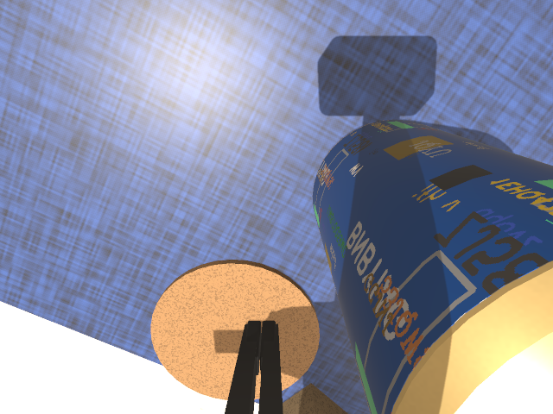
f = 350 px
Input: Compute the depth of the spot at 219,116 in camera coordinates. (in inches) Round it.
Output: 6 inches
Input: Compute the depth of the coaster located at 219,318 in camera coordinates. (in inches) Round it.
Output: 7 inches
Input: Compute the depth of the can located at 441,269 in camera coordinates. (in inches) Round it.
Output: 2 inches
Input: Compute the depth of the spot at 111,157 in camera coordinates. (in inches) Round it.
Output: 6 inches
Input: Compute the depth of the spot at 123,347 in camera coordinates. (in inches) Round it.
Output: 8 inches
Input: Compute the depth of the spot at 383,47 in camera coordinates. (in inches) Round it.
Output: 6 inches
